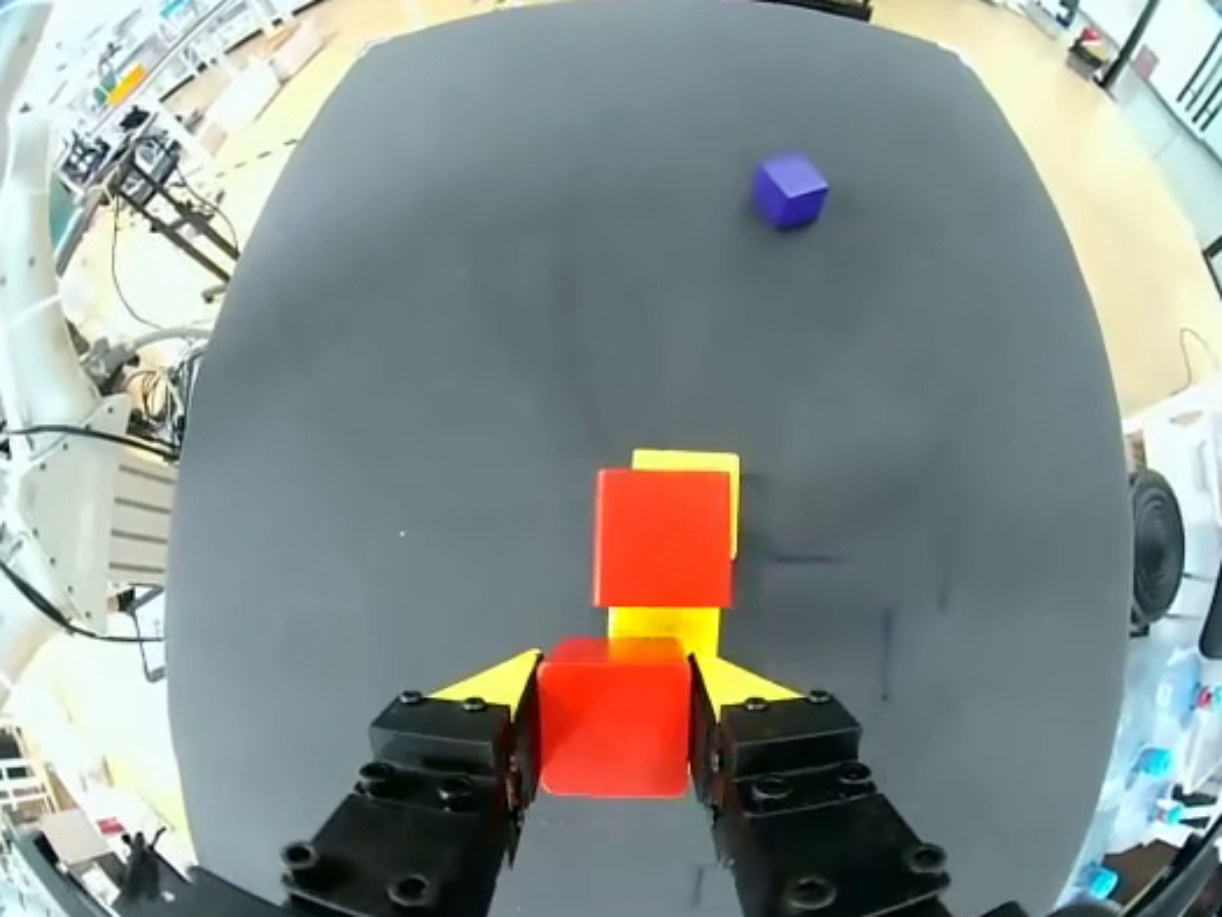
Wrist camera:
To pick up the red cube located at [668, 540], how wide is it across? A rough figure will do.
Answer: 3 centimeters.
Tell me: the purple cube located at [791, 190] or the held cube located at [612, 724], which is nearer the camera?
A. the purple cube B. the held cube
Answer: B. the held cube
